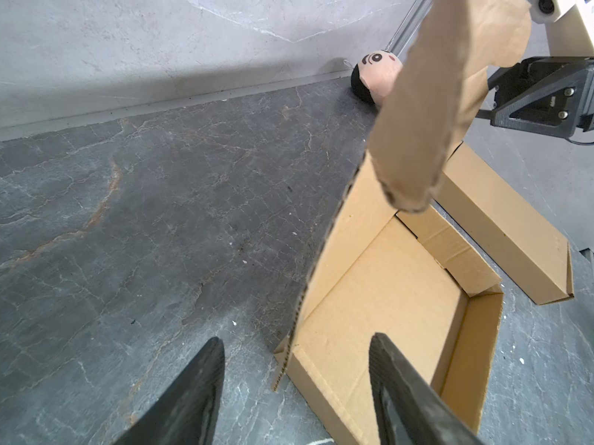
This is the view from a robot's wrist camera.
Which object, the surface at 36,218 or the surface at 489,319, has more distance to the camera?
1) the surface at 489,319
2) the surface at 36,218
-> 1
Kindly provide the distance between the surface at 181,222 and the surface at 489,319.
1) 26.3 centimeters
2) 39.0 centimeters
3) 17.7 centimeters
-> 2
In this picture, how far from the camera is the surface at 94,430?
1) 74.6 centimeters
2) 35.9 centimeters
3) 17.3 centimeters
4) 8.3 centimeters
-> 3
